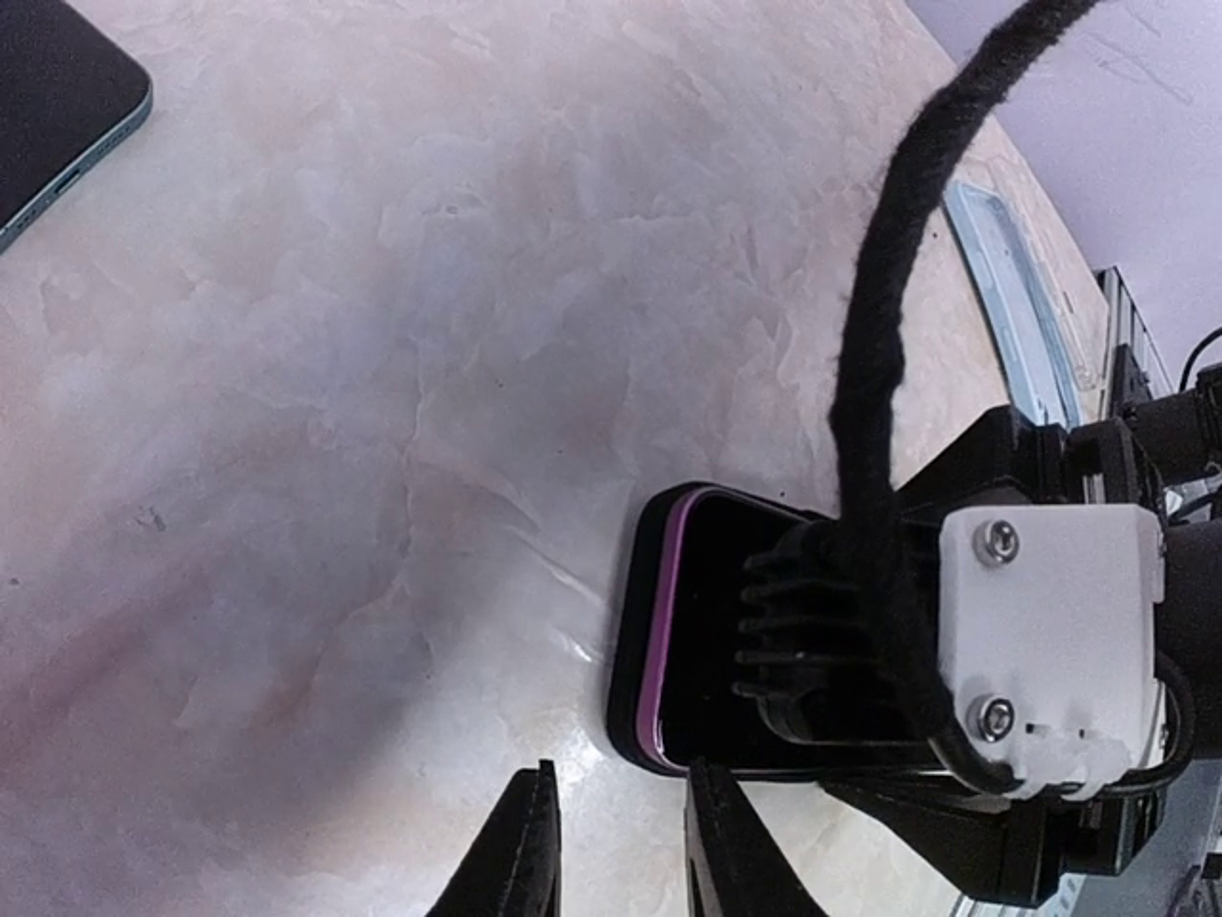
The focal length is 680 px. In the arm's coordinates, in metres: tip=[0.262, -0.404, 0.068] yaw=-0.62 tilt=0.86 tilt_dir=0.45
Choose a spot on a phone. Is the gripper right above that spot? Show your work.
Phone: pixel (79, 106)
Going straight down, the gripper lands at: (493, 744)
Offset right in the picture ~ -0.125 m
Offset up in the picture ~ 0.143 m
Picture right, in the arm's axes = (cos(yaw), sin(yaw)) = (cos(-0.62), sin(-0.62)) = (0.814, -0.581)
Picture up, in the arm's axes = (-sin(yaw), cos(yaw)) = (0.581, 0.814)
Move = offset right * picture right + offset up * picture up = -0.125 * (0.814, -0.581) + 0.143 * (0.581, 0.814) = (-0.019, 0.189) m
New position = tip + move = (0.262, -0.404) + (-0.019, 0.189) = (0.243, -0.215) m
Length of the move = sqrt((-0.019)**2 + 0.189**2) = 0.190 m
Lined up (within 0.02 m)? 0.190 >= 0.02, so no
